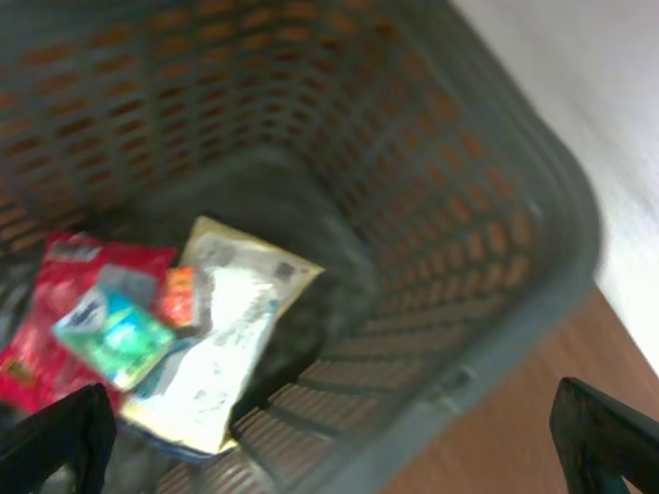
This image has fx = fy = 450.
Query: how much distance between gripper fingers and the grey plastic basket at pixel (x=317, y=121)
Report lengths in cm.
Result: 37.7 centimetres.
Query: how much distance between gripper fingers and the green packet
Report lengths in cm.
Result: 29.4 centimetres.
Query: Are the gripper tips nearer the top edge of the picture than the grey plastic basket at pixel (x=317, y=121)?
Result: No.
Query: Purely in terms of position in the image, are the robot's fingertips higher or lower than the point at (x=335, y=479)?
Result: Higher.
